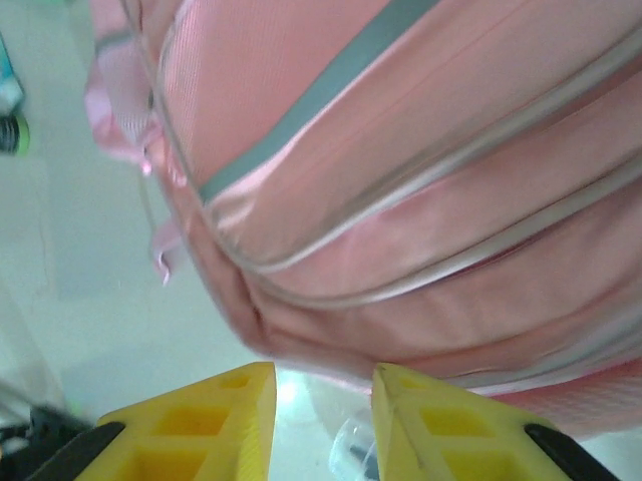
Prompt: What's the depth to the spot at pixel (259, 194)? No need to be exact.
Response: It's about 183 millimetres away.

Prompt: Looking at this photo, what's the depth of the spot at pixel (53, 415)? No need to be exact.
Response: It's roughly 478 millimetres from the lens.

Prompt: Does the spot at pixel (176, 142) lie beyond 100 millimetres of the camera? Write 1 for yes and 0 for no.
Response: 1

